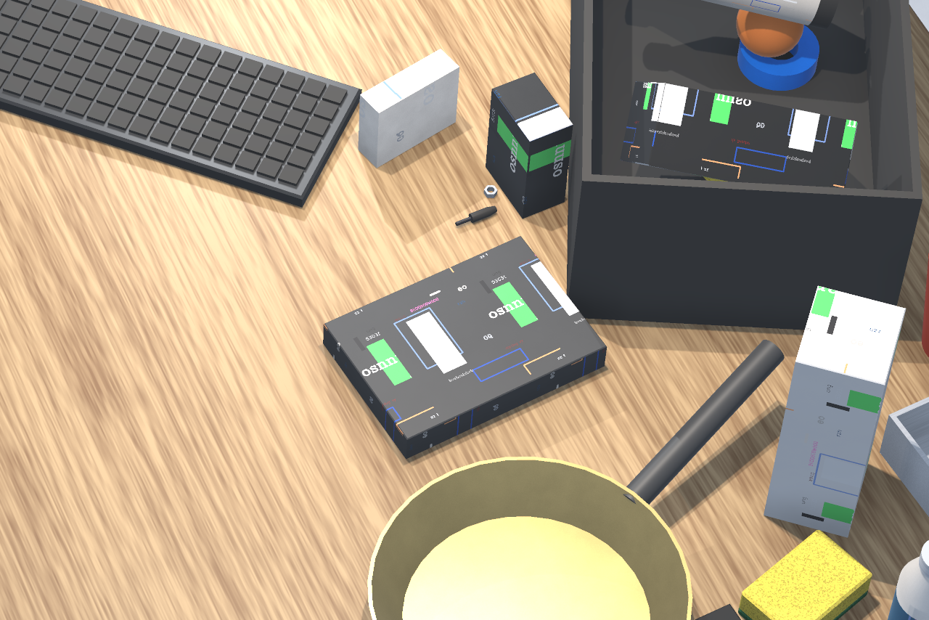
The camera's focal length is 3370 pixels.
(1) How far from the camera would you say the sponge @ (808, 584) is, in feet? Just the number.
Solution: 8
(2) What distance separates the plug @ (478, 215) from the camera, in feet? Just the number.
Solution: 9
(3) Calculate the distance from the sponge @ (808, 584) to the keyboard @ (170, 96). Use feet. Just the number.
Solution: 2
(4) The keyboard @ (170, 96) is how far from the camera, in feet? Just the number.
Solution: 9
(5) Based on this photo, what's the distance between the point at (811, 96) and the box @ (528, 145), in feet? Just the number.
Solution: 1
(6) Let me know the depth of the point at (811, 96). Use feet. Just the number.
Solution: 9
